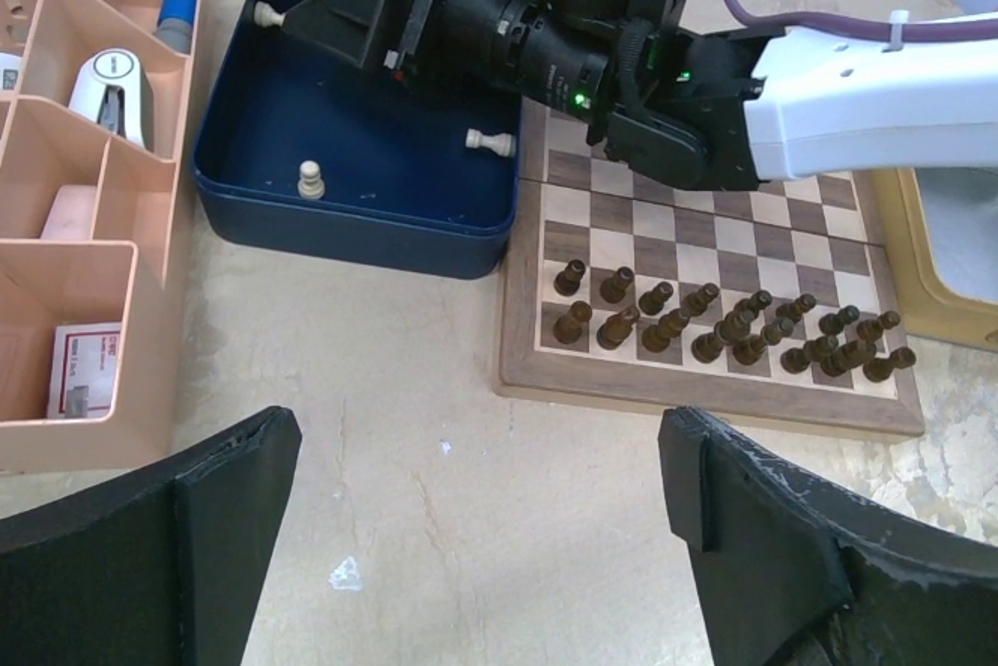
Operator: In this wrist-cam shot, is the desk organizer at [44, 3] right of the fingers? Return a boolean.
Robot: false
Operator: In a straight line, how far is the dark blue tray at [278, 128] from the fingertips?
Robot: That's about 35.7 centimeters.
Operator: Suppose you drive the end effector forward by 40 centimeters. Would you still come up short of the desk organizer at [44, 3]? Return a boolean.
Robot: false
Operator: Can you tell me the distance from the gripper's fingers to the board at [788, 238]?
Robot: 38.4 centimeters, roughly.
